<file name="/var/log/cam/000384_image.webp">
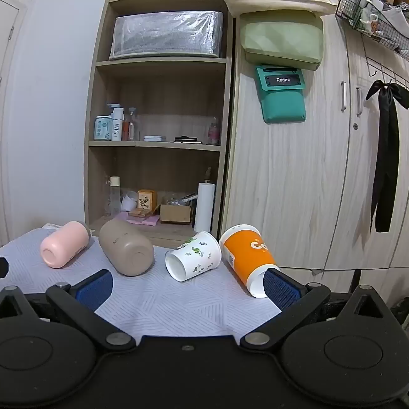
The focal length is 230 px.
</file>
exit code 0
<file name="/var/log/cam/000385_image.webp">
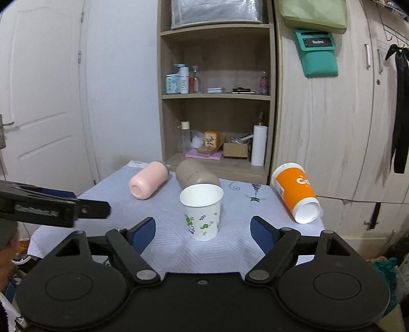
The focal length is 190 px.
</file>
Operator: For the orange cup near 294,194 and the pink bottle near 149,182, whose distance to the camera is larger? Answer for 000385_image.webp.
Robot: The pink bottle.
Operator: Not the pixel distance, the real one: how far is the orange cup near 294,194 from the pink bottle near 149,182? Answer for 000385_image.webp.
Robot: 317 mm.
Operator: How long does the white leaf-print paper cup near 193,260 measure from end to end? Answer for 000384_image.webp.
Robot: 102 mm.
